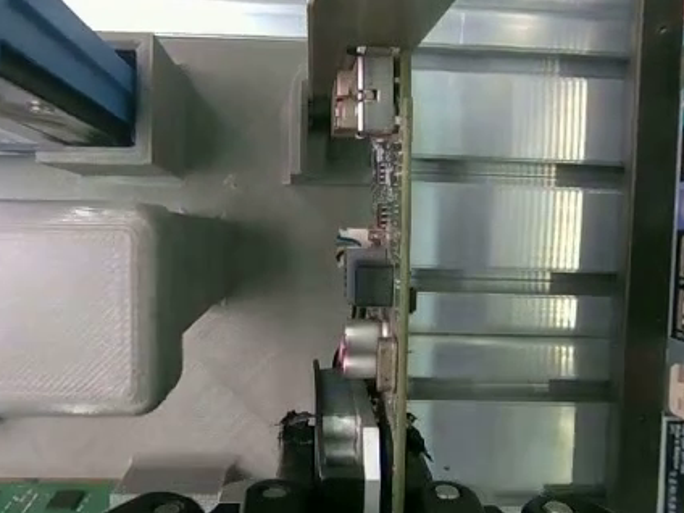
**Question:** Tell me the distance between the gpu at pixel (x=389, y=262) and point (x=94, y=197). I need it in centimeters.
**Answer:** 13.1 centimeters

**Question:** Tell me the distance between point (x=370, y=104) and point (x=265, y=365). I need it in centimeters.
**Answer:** 13.0 centimeters

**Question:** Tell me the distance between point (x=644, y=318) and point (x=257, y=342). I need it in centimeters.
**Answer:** 13.4 centimeters

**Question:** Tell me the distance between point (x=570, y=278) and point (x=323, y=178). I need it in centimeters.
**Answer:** 9.8 centimeters

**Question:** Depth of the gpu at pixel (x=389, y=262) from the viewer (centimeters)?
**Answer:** 12.8 centimeters

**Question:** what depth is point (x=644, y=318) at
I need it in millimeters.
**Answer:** 221 millimeters

